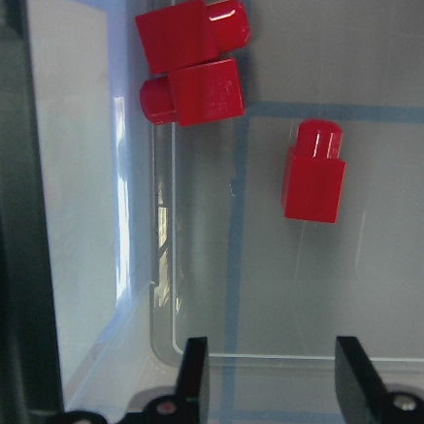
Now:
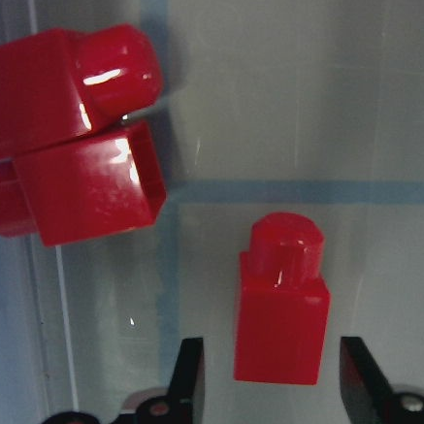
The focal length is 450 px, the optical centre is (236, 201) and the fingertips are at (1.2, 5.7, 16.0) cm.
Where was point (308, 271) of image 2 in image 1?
[332, 148]
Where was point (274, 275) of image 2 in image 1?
[311, 150]
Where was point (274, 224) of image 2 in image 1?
[312, 122]
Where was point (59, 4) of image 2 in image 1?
out of view
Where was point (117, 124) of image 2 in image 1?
[226, 56]
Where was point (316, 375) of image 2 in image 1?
[335, 215]
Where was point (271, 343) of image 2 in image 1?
[308, 193]
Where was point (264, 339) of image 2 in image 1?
[304, 190]
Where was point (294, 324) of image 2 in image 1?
[322, 180]
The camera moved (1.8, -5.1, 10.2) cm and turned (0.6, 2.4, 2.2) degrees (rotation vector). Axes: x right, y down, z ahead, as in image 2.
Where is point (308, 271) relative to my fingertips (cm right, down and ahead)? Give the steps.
Match in image 1: (332, 148)
Lens distortion: small
Without the rotation = (332, 148) rotated by (-0.6, -2.4, -2.2) degrees = (310, 150)
Shift in y = 150 - 271 = -121 px
Pixels from centre = 150 - 201 = -51 px
Depth = (focal length * move down - pixels from centre * move ahead) / shift = (450 * (-5.1) - (-51) * 10.2) / (-121) = (-2295 - (-520.2)) / (-121) = -1774.8 / (-121) = 14.7 cm
Right of the camera = (x - centre x) * depth / focal length = (308 - 236) * 14.7 / 450 = 2.4 cm
Down from the camera = (y - centre y) * depth / focal length = (271 - 201) * 14.7 / 450 = 2.3 cm
From the fingertips = (right, down, depth) - fingertips = (2.4, 2.3, 14.7) - (1.2, 5.7, 16.0) = (1.2, -3.4, -1.3) cm
Is that point where the fingertips would close? no
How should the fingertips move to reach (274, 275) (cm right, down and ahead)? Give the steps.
Match in image 1: (311, 150)
Lens distortion: small
Without the rotation = (311, 150) rotated by (-0.6, -2.4, -2.2) degrees = (290, 153)
Shift in y = 153 - 275 = -122 px
Pixels from centre = 153 - 201 = -48 px
Depth = (focal length * move down - pixels from centre * move ahead) / shift = (450 * (-5.1) - (-48) * 10.2) / (-122) = (-2295 - (-489.6)) / (-122) = -1805.4 / (-122) = 14.8 cm
Right of the camera = (x - centre x) * depth / focal length = (274 - 236) * 14.8 / 450 = 1.2 cm
Down from the camera = (y - centre y) * depth / focal length = (275 - 201) * 14.8 / 450 = 2.4 cm
From the fingertips = (right, down, depth) - fingertips = (1.2, 2.4, 14.8) - (1.2, 5.7, 16.0) = (0.0, -3.3, -1.2) cm
Is that point where the fingertips would close? no
